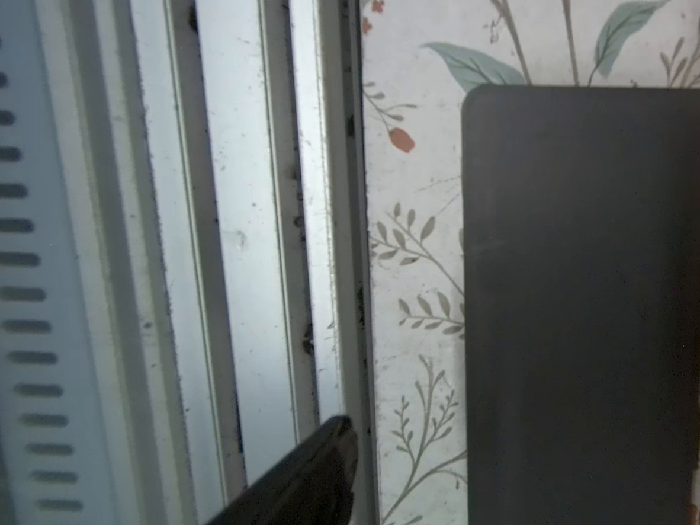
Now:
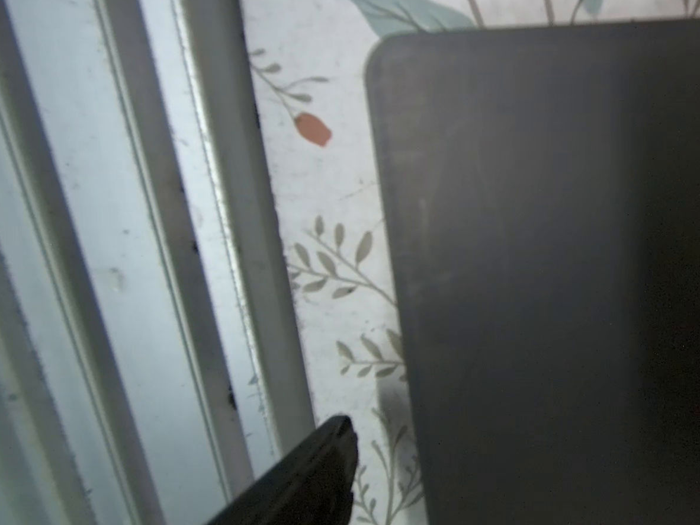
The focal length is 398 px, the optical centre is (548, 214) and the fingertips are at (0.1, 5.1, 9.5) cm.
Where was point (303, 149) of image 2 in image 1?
[392, 153]
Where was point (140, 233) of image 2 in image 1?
[264, 206]
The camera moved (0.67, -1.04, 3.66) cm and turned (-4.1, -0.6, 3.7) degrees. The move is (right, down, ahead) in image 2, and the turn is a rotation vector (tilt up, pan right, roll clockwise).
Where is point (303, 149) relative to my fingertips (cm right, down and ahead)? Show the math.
Same point in image 1: (392, 153)
Lens distortion: small
Without the rotation = (392, 153) rotated by (4.1, 0.6, -3.7) degrees = (390, 134)
Parallax in x = 390 - 303 = 87 px
Pixels from centre = 390 - 548 = -158 px
Depth = (focal length * move right - pixels from centre * move ahead) / parallax = (398 * 0.67 - (-158) * 3.66) / 87 = (266.66 - (-578.28)) / 87 = 844.94 / 87 = 9.7 cm
Right of the camera = (x - centre x) * depth / focal length = (303 - 548) * 9.7 / 398 = -6.0 cm
Down from the camera = (y - centre y) * depth / focal length = (149 - 214) * 9.7 / 398 = -1.6 cm
From the fingertips = (right, down, depth) - fingertips = (-6.0, -1.6, 9.7) - (0.1, 5.1, 9.5) = (-6.1, -6.7, 0.2) cm
Between the fingers? no
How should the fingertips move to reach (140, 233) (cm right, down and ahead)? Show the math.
Same point in image 1: (264, 206)
Lens distortion: small
Without the rotation = (264, 206) rotated by (4.1, 0.6, -3.7) degrees = (269, 196)
Parallax in x = 269 - 140 = 129 px
Pixels from centre = 269 - 548 = -279 px
Depth = (focal length * move right - pixels from centre * move ahead) / parallax = (398 * 0.67 - (-279) * 3.66) / 129 = (266.66 - (-1021.14)) / 129 = 1287.8 / 129 = 10.0 cm
Right of the camera = (x - centre x) * depth / focal length = (140 - 548) * 10.0 / 398 = -10.3 cm
Down from the camera = (y - centre y) * depth / focal length = (233 - 214) * 10.0 / 398 = 0.5 cm
From the fingertips = (right, down, depth) - fingertips = (-10.3, 0.5, 10.0) - (0.1, 5.1, 9.5) = (-10.4, -4.6, 0.5) cm
Between the fingers? no
